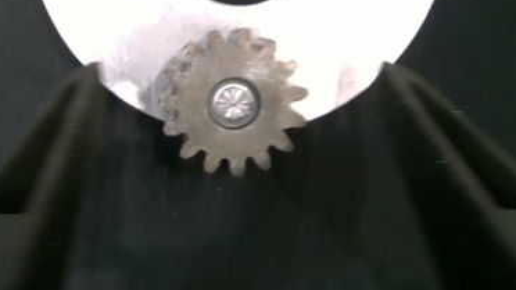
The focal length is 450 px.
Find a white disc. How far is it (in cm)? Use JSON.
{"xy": [128, 13], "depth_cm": 14.7}
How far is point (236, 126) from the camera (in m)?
0.12
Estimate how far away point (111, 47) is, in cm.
14.9
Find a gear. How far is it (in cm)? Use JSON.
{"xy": [229, 96], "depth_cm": 12.2}
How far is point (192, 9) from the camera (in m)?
0.15
